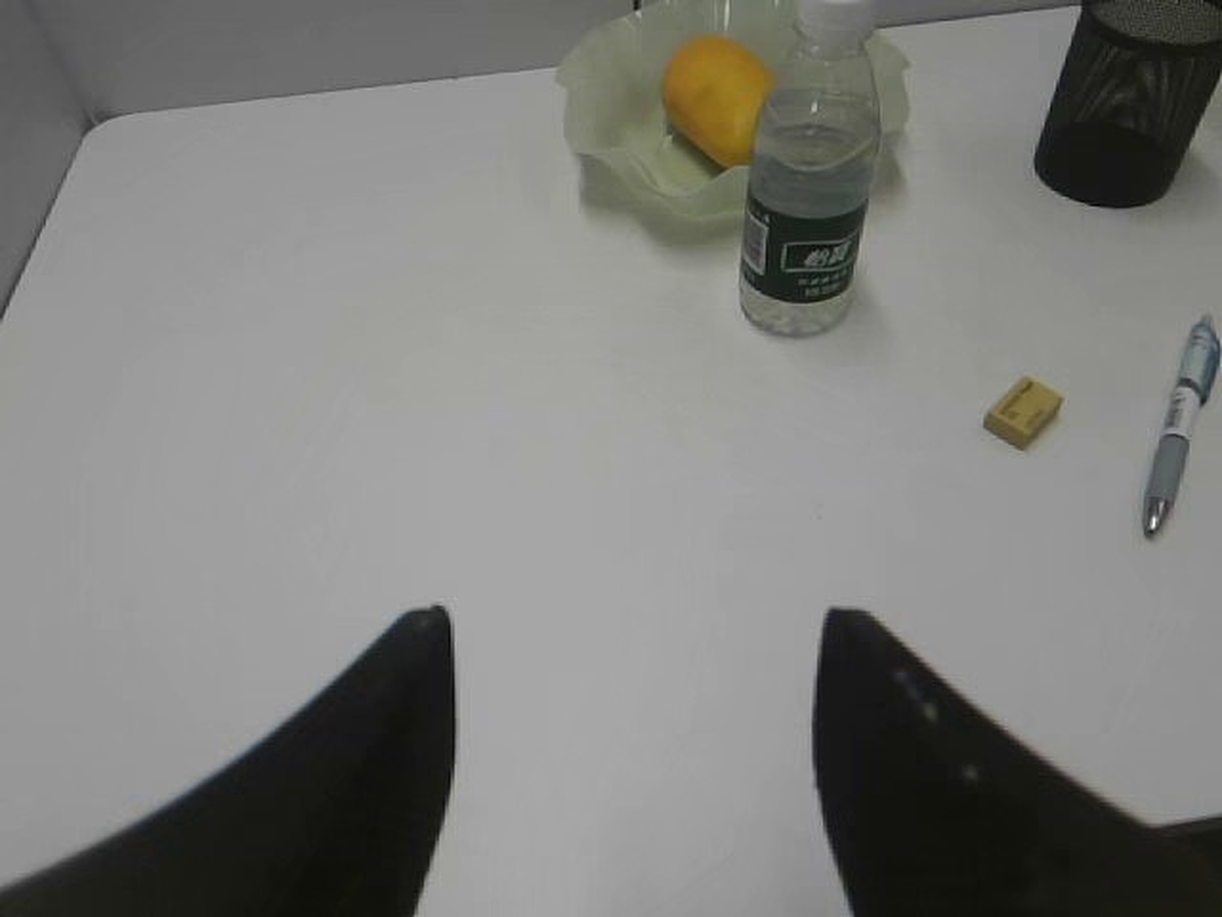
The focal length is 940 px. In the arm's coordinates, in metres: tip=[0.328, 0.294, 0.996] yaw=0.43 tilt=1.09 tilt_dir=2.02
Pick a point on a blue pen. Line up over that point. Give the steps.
Blue pen: pixel (1198, 363)
Where the gripper would land: below the image
Error right in the image ≈ 0.271 m
Error up in the image ≈ 0.274 m
Image right, in the arm's axes = (cos(yaw), sin(yaw)) = (cos(0.43), sin(0.43)) = (0.909, 0.417)
Image up, in the arm's axes = (-sin(yaw), cos(yaw)) = (-0.417, 0.909)
Move = error right × image right + error up × image up = 0.271 × (0.909, 0.417) + 0.274 × (-0.417, 0.909) = (0.132, 0.362) m
Goal = tip + move = (0.328, 0.294) + (0.132, 0.362) = (0.460, 0.656) m
Length of the move = √(0.132² + 0.362²) = 0.385 m
Lined up already (within 0.02 m)? 0.385 ≥ 0.02, so no
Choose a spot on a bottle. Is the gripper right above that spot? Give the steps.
Bottle: pixel (816, 134)
Where the gripper would land: below the image
Error right in the image ≈ 0.081 m
Error up in the image ≈ 0.317 m
Image right, in the arm's axes = (cos(yaw), sin(yaw)) = (cos(0.43), sin(0.43)) = (0.909, 0.417)
Image up, in the arm's axes = (-sin(yaw), cos(yaw)) = (-0.417, 0.909)
Move = error right × image right + error up × image up = 0.081 × (0.909, 0.417) + 0.317 × (-0.417, 0.909) = (-0.059, 0.322) m
Goal = tip + move = (0.328, 0.294) + (-0.059, 0.322) = (0.269, 0.616) m
Length of the move = √((-0.059)² + 0.322²) = 0.327 m
Lined up (within 0.02 m)? 0.327 ≥ 0.02, so no
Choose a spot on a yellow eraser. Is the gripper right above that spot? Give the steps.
Yellow eraser: pixel (1028, 405)
Where the gripper would land: below the image
Error right in the image ≈ 0.184 m
Error up in the image ≈ 0.249 m
Image right, in the arm's axes = (cos(yaw), sin(yaw)) = (cos(0.43), sin(0.43)) = (0.909, 0.417)
Image up, in the arm's axes = (-sin(yaw), cos(yaw)) = (-0.417, 0.909)
Move = error right × image right + error up × image up = 0.184 × (0.909, 0.417) + 0.249 × (-0.417, 0.909) = (0.063, 0.303) m
Goal = tip + move = (0.328, 0.294) + (0.063, 0.303) = (0.391, 0.597) m
Length of the move = √(0.063² + 0.303²) = 0.309 m
Lined up (within 0.02 m)? 0.309 ≥ 0.02, so no
